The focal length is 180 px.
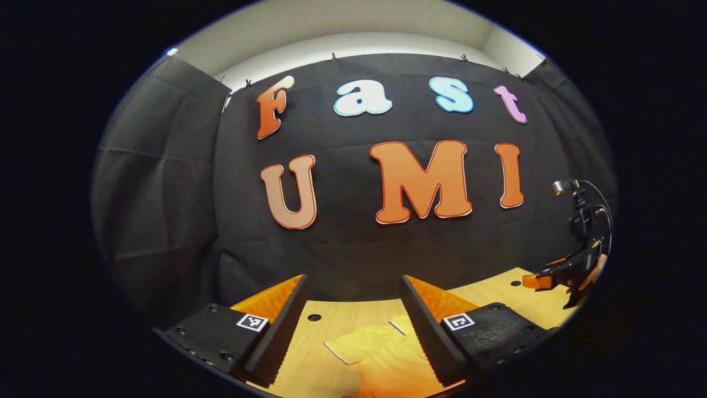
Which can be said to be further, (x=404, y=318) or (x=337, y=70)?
(x=337, y=70)

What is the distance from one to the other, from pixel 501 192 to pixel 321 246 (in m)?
0.781

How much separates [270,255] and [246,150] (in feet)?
1.842

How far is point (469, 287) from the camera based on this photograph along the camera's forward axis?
0.548 m

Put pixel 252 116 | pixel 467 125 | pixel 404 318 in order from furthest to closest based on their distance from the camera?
pixel 252 116
pixel 467 125
pixel 404 318

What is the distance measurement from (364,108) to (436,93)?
35.8 cm

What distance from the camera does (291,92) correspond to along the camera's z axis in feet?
2.199

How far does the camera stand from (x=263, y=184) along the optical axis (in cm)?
68.8

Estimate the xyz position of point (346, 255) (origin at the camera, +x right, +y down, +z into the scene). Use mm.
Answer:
(-29, 225, 633)

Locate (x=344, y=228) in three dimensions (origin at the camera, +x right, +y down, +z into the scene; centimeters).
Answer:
(-3.5, 10.9, 63.4)

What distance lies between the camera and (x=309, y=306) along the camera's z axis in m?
0.607

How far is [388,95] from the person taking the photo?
2.040ft

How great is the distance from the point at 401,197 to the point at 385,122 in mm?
336

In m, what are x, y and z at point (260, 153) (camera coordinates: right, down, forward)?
(-0.418, -0.244, 0.685)

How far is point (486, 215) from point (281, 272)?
888mm

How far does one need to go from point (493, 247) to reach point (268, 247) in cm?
96.4

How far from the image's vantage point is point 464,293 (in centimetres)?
51.9

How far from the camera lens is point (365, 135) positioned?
0.630m

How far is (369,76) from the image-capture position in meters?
0.631

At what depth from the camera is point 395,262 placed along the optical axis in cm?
61.2

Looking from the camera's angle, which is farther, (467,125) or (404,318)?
(467,125)

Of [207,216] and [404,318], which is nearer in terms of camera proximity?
[404,318]

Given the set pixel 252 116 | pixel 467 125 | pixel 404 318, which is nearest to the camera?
pixel 404 318
